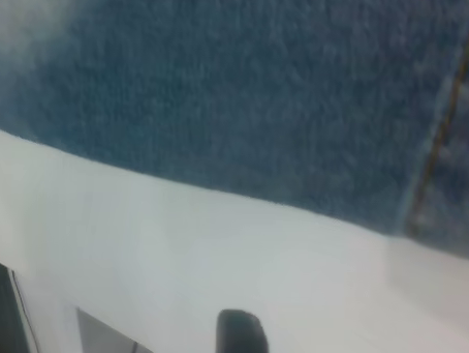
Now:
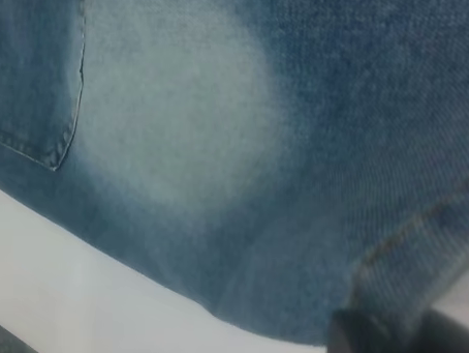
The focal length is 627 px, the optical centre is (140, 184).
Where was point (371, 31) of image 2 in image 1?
out of view
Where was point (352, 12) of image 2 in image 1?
out of view
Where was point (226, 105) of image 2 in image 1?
out of view
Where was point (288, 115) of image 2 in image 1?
out of view
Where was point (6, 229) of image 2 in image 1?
out of view
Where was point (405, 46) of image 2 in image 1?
out of view
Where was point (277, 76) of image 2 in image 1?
out of view
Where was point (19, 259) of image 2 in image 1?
out of view
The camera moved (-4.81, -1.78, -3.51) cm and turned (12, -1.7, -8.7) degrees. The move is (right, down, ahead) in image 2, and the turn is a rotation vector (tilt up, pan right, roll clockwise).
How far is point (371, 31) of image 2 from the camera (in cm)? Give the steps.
In image 1: out of view, so can't triangulate
Depth by eye ≈ 18.0 cm
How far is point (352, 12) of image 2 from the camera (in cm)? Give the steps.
In image 1: out of view, so can't triangulate
Depth by eye ≈ 18.3 cm
